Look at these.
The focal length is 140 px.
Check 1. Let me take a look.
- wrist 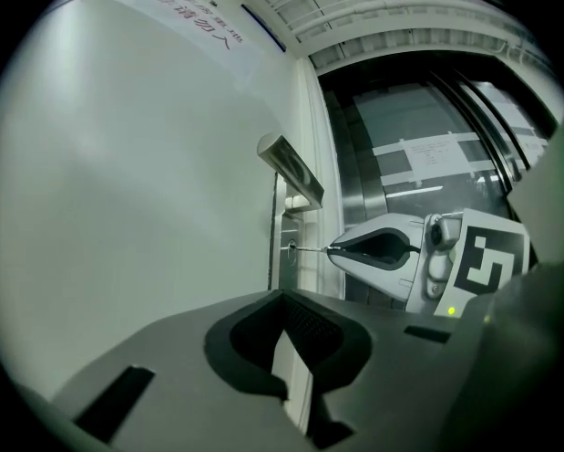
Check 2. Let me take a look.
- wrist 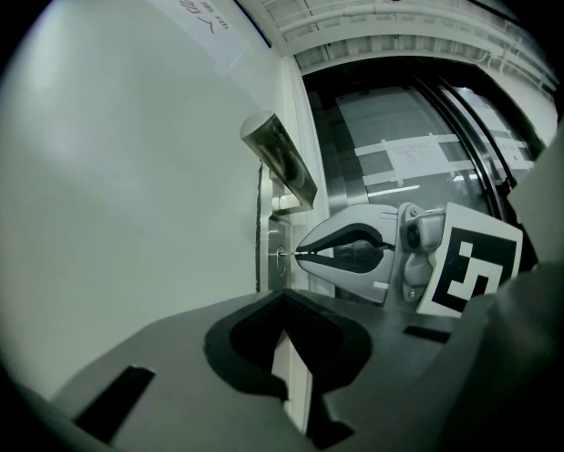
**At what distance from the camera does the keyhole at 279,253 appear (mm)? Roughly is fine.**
around 174 millimeters

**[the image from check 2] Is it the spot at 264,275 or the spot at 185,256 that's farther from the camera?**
the spot at 264,275

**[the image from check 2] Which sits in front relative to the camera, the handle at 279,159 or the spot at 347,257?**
the handle at 279,159

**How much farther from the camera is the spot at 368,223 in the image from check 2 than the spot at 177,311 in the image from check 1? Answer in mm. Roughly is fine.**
40 millimeters

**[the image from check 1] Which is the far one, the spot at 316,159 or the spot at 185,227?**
the spot at 316,159

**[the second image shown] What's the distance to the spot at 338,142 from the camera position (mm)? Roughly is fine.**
around 665 millimeters

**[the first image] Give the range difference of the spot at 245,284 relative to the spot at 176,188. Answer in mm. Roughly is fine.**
around 51 millimeters

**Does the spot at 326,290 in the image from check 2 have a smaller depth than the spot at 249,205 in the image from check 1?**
no

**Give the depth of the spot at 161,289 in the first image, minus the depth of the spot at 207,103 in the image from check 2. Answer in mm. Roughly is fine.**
-24 millimeters

